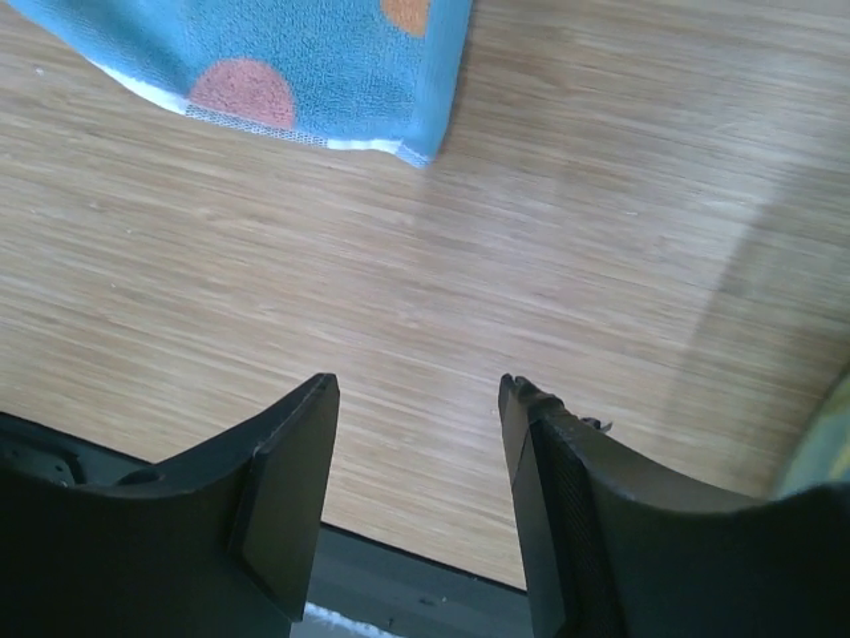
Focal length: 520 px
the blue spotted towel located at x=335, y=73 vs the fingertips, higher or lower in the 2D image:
higher
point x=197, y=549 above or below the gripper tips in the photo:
below
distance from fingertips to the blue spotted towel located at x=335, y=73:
122 millimeters
